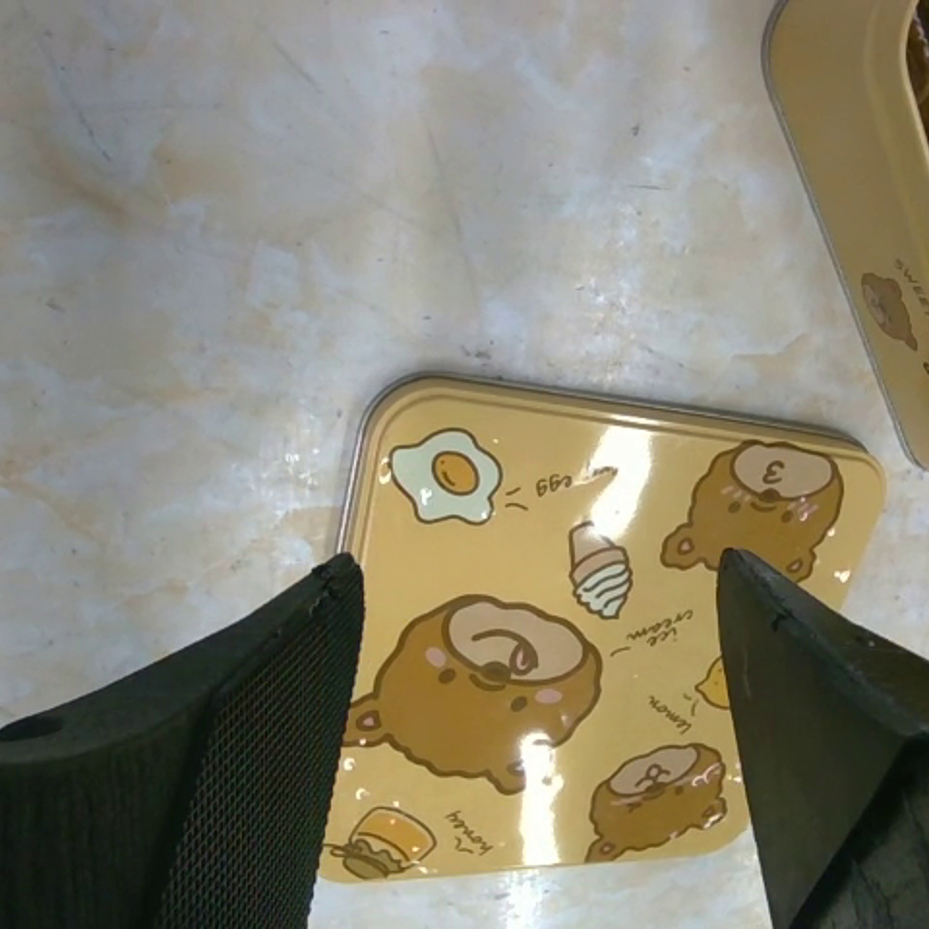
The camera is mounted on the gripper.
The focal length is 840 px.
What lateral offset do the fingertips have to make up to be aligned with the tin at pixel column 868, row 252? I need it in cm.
9.7 cm to the right
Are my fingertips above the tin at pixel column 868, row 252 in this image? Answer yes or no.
No
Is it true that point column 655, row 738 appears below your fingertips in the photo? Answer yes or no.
Yes
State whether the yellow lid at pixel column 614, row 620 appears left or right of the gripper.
Right
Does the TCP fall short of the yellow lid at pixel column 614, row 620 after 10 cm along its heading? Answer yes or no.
No
